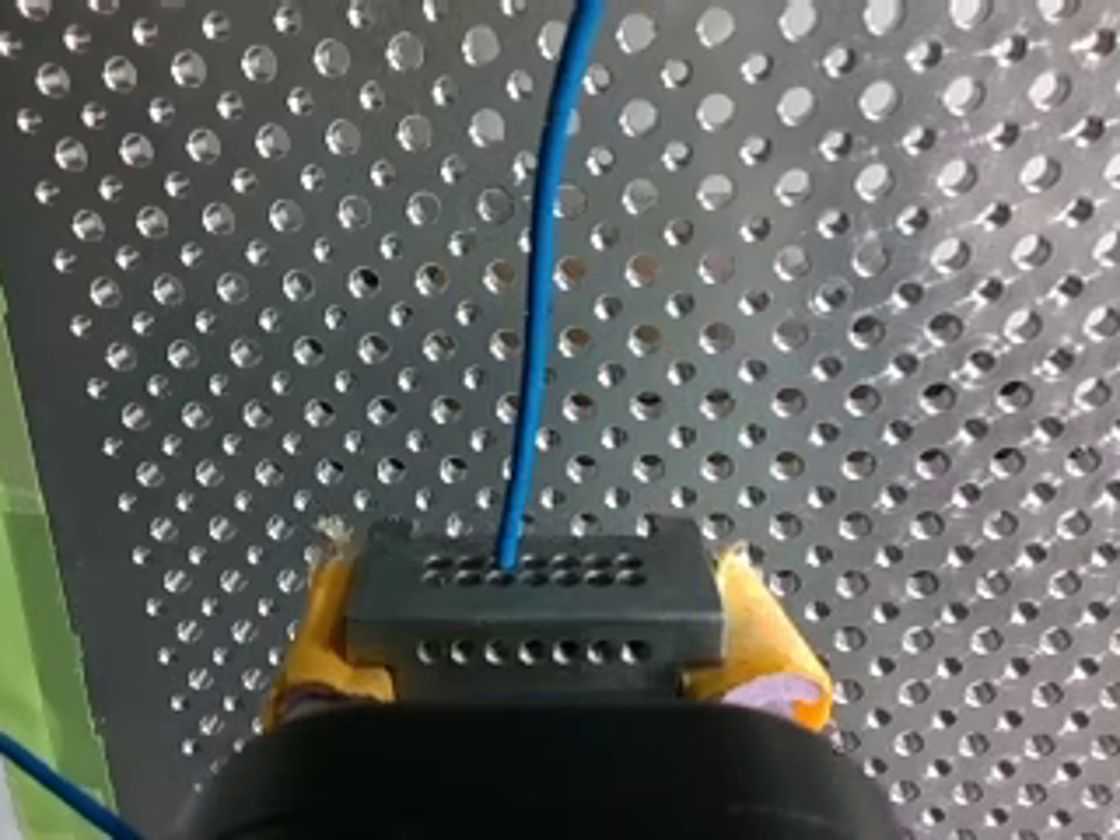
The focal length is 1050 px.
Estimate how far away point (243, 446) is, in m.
0.334
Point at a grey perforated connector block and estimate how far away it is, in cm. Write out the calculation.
Position in the image: (586, 624)
Edge pixels: (348, 609), (719, 609)
Apparent size = 719 - 348 = 371 px
Real size ≈ 4.1 cm
Depth = focal length * real size / apparent size = 1050 * 4.1 / 371 = 11.6 cm
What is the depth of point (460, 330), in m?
0.306
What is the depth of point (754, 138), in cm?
27.7
